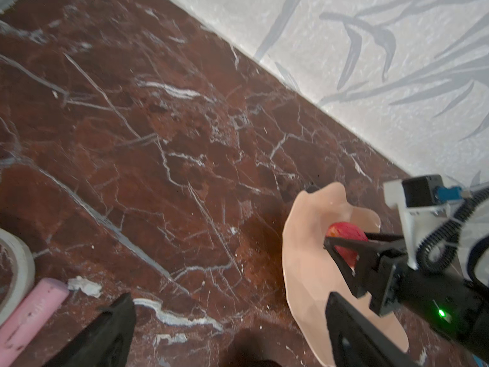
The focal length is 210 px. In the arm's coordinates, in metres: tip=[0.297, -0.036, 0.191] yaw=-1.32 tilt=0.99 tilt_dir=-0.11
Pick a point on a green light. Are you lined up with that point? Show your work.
Green light: pixel (440, 313)
Going straight down, the gripper lands at: (151, 296)
Offset right in the image ~ 0.237 m
Offset up in the image ~ -0.015 m
Image right, in the arm's axes = (cos(yaw), sin(yaw)) = (cos(-1.32), sin(-1.32)) = (0.248, -0.969)
Image up, in the arm's axes = (-sin(yaw), cos(yaw)) = (0.969, 0.248)
Move = offset right * image right + offset up * image up = 0.237 * (0.248, -0.969) + (-0.015) * (0.969, 0.248) = (0.044, -0.233) m
Target = tip + move = (0.297, -0.036) + (0.044, -0.233) = (0.341, -0.269) m
Length of the move = sqrt(0.044**2 + (-0.233)**2) = 0.237 m
Lined up (within 0.02 m)? 0.237 >= 0.02, so no
